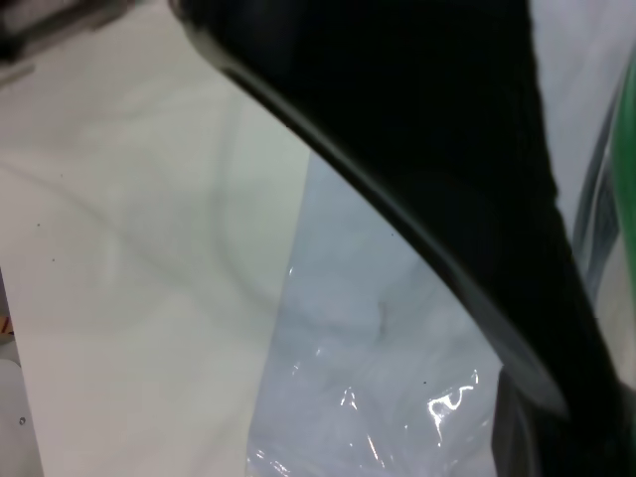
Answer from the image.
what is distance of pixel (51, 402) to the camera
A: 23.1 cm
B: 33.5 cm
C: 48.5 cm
B
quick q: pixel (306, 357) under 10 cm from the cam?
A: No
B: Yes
A
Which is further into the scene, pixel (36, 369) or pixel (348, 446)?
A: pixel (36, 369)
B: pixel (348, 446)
A
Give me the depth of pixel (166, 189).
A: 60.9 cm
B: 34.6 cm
B
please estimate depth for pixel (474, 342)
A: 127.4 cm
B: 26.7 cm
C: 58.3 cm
B
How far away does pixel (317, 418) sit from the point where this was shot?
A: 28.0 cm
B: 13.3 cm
A
